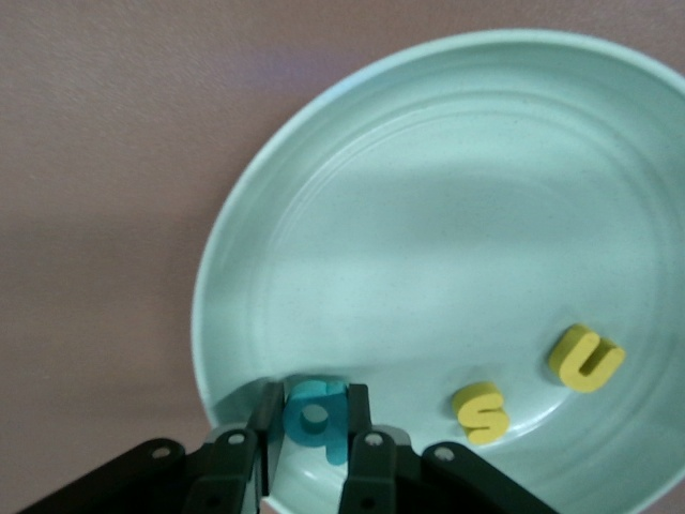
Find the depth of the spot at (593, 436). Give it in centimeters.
Maybe 17.7 cm.

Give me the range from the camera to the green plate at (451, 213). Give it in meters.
That's 0.151 m.

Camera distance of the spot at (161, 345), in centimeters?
I'd say 16.5 cm.

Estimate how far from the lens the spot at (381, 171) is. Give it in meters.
Roughly 0.145 m from the viewpoint.

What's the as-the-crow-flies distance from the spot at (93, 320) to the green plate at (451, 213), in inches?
~5.6 in

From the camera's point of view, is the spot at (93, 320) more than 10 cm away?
Yes.

